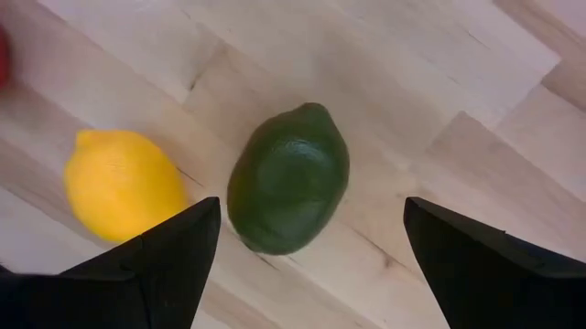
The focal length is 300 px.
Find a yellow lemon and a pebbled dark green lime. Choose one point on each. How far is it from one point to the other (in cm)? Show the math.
Yellow lemon: pixel (124, 187), depth ≈ 13.8 cm
Pebbled dark green lime: pixel (287, 184), depth ≈ 12.3 cm
Offset in the image plane ≈ 7.7 cm
Depth offset = 13.8 − 12.3 = 1.5 cm
Distance = √(offset in the image plane² + depth offset²) = √(7.7² + 1.5²) = 7.8 cm
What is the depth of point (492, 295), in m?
0.067
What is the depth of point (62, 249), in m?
0.210
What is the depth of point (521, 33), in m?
0.138
